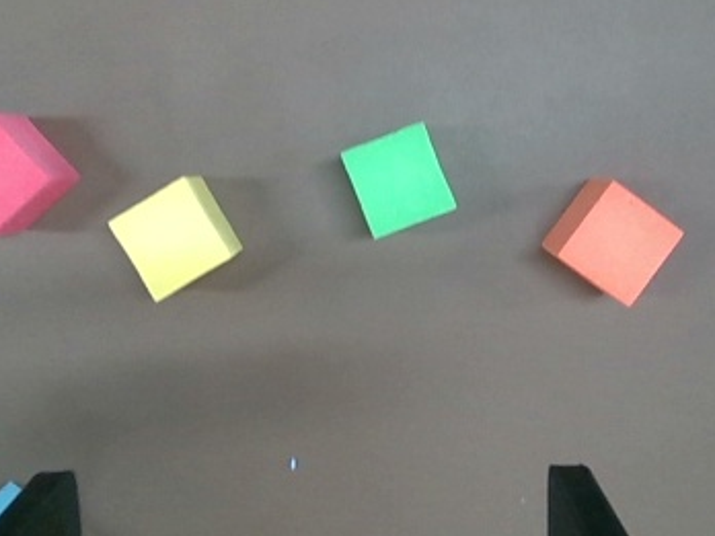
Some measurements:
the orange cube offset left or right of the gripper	Right by 177 millimetres
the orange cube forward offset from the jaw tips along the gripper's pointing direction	355 millimetres
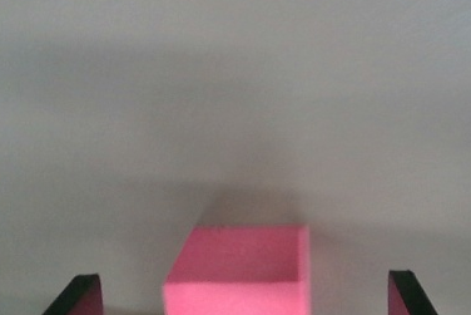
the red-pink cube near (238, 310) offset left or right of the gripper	Left by 5 millimetres
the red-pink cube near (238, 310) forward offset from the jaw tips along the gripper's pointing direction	39 millimetres
